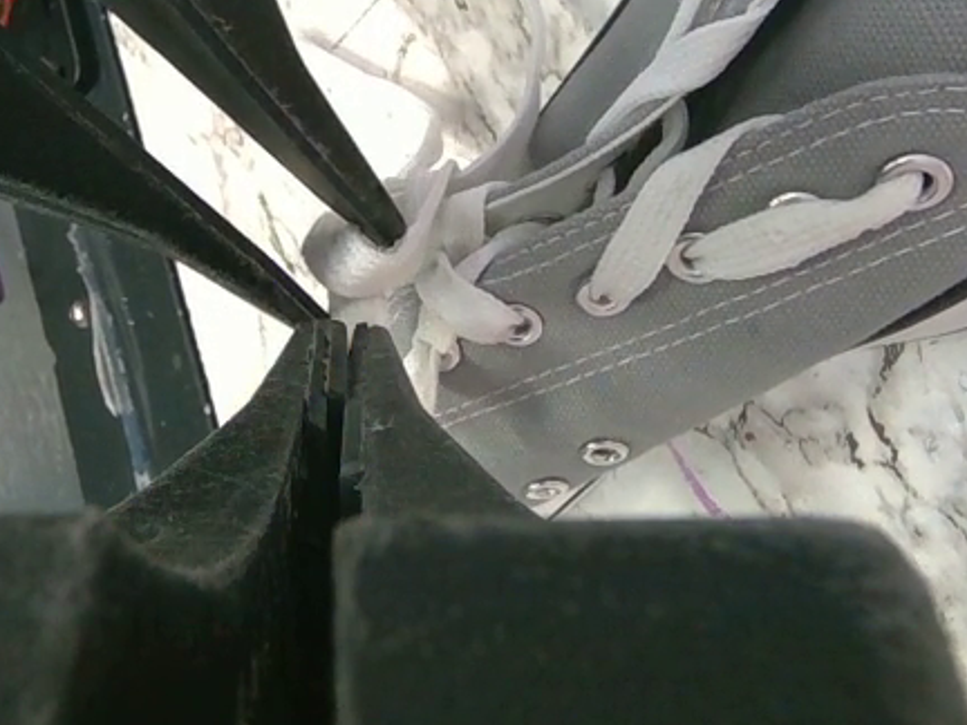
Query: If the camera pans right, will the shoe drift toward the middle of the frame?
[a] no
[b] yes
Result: b
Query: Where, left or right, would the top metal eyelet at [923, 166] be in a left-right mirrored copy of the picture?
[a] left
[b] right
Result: a
